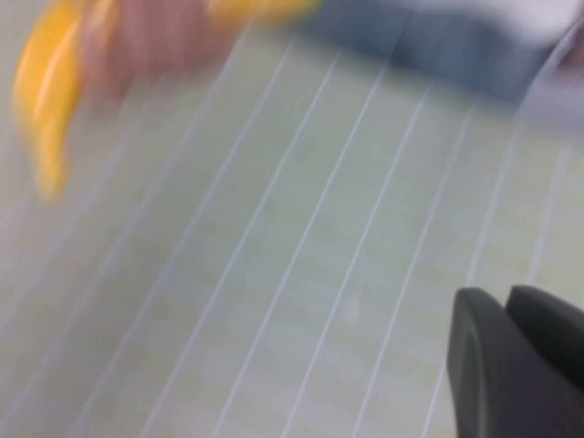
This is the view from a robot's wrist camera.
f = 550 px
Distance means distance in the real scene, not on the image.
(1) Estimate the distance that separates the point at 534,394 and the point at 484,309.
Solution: It's about 3.2 cm.
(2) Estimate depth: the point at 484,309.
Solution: Looks like 10.5 cm.
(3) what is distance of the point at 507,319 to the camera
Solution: About 10.1 cm.
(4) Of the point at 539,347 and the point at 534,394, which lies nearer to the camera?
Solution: Should be the point at 534,394.
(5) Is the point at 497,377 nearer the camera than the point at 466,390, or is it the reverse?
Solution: That's the point at 497,377.
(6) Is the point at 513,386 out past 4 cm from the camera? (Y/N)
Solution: Y
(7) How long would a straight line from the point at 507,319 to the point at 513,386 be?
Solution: I'd say 2.6 cm.
